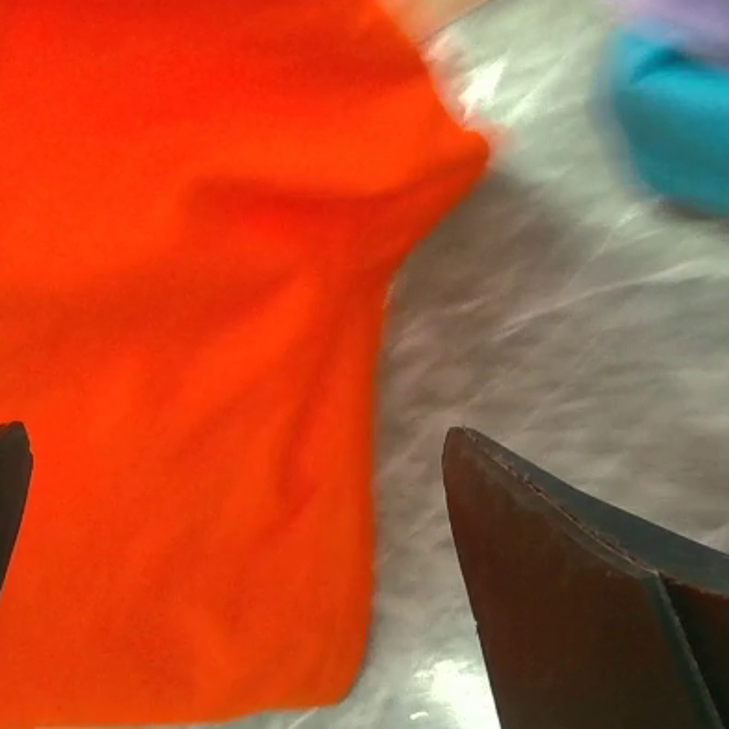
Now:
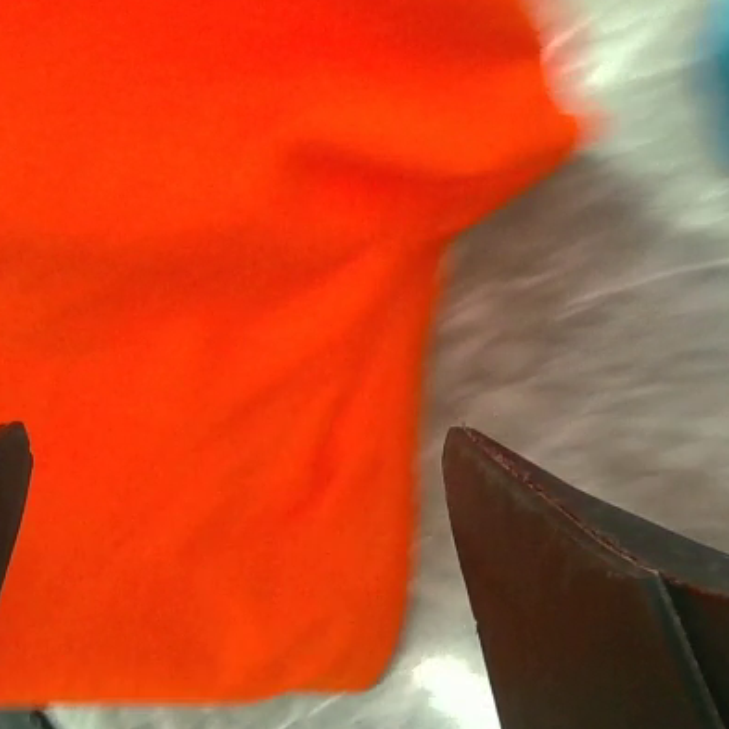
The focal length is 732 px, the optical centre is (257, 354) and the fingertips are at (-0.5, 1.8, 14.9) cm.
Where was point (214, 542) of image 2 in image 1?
[185, 572]
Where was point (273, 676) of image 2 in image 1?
[249, 694]
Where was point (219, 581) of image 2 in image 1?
[190, 605]
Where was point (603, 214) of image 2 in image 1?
[530, 240]
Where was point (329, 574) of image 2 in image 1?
[296, 595]
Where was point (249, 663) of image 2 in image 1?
[226, 682]
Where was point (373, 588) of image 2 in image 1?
[339, 605]
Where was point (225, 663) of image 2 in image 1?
[203, 683]
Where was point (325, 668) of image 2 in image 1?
[297, 685]
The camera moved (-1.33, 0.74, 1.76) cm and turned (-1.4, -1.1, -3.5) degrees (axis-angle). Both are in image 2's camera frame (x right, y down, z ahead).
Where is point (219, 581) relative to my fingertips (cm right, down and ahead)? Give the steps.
Match in image 1: (190, 605)
Lens distortion: small
With the camera's turn undone = (190, 605) rotated by (1.4, 1.1, 3.5) degrees = (190, 581)
Parallax in x = 190 - 219 = -29 px
Pixels from centre = 190 - 257 = -67 px
Depth = (focal length · move right - pixels from centre · move ahead) / parallax = (732 · (-1.33) - (-67) · 1.76) / (-29) = (-973.56 - (-117.92)) / (-29) = -855.64 / (-29) = 29.5 cm
Right of the camera = (x - centre x) · depth / focal length = (219 - 257) · 29.5 / 732 = -1.5 cm
Down from the camera = (y - centre y) · depth / focal length = (581 - 354) · 29.5 / 732 = 9.1 cm
Offset = (right, down, depth) - fingertips = (-1.5, 9.1, 29.5) - (-0.5, 1.8, 14.9) = (-1.0, 7.3, 14.6) cm
Is that point where the fingertips would close? no
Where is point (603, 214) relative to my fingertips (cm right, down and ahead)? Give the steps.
Match in image 1: (530, 240)
Lens distortion: small
With the camera's turn undone = (530, 240) rotated by (1.4, 1.1, 3.5) degrees = (554, 238)
Parallax in x = 554 - 603 = -49 px
Pixels from centre = 554 - 257 = 297 px
Depth = (focal length · move right - pixels from centre · move ahead) / parallax = (732 · (-1.33) - 297 · 1.76) / (-49) = (-973.56 - 522.72) / (-49) = -1496.28 / (-49) = 30.5 cm
Right of the camera = (x - centre x) · depth / focal length = (603 - 257) · 30.5 / 732 = 14.4 cm
Down from the camera = (y - centre y) · depth / focal length = (214 - 354) · 30.5 / 732 = -5.8 cm
Offset = (right, down, depth) - fingertips = (14.4, -5.8, 30.5) - (-0.5, 1.8, 14.9) = (14.9, -7.6, 15.6) cm
Is that point where the fingertips would close? no
